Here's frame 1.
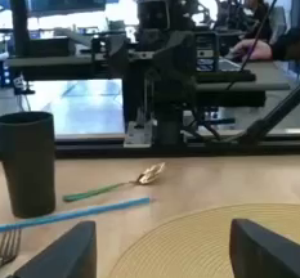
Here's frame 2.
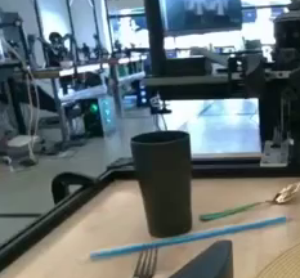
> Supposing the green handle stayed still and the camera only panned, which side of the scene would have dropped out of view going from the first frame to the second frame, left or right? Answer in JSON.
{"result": "right"}
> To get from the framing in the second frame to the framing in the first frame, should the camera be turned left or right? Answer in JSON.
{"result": "right"}
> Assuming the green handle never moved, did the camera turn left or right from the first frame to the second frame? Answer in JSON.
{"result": "left"}
